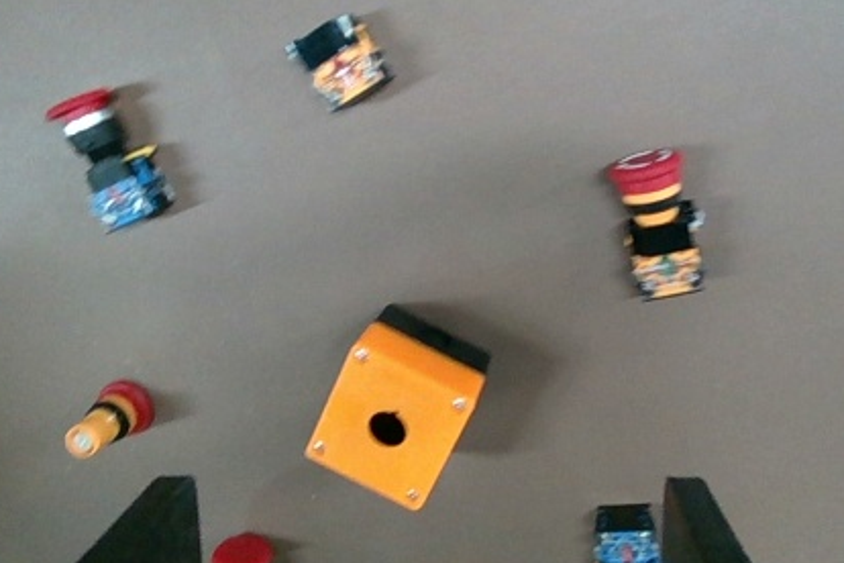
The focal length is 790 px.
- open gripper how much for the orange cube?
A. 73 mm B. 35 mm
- A
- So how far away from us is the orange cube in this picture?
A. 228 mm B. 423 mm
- B
